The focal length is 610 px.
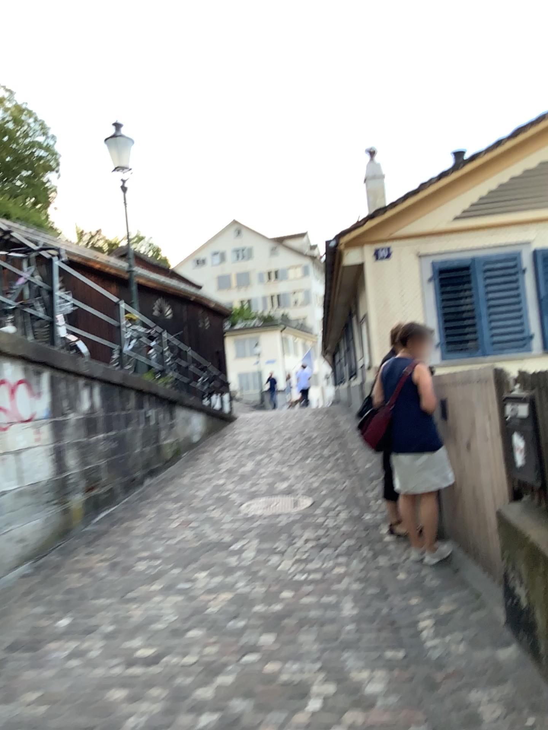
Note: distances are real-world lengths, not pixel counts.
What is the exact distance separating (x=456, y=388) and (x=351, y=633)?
1.57 metres

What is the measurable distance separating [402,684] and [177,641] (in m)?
1.16

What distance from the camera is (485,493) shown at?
10.2ft

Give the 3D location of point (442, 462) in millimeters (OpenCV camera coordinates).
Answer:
(1138, 704, 4066)

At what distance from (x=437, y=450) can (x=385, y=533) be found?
94cm

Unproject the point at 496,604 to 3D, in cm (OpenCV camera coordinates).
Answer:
(115, 127, 310)

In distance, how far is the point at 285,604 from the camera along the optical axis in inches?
137

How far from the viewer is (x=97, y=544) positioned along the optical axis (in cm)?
493

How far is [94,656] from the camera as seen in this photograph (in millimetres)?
2982

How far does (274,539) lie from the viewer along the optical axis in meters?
4.70

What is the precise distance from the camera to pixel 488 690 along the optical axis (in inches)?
95.6

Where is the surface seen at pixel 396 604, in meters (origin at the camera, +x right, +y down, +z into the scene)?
(0.69, 1.37, 3.35)

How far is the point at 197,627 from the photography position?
3.24 m

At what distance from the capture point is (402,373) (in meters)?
4.06

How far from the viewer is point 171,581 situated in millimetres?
3949

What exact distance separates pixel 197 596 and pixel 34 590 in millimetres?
1119
